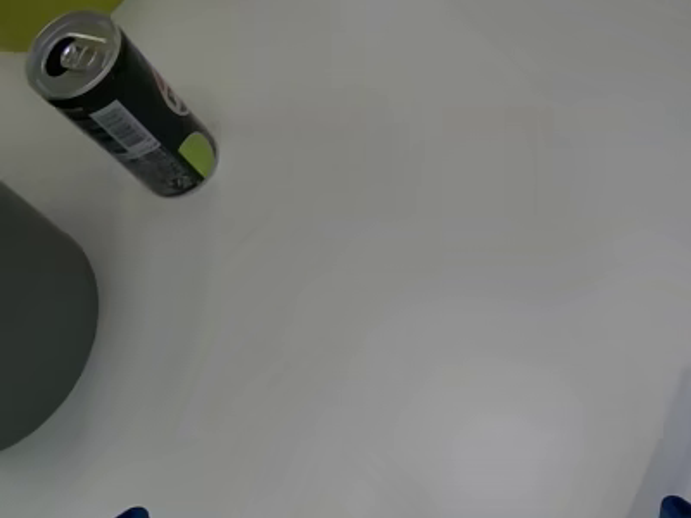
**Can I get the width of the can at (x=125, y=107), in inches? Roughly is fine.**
2 inches

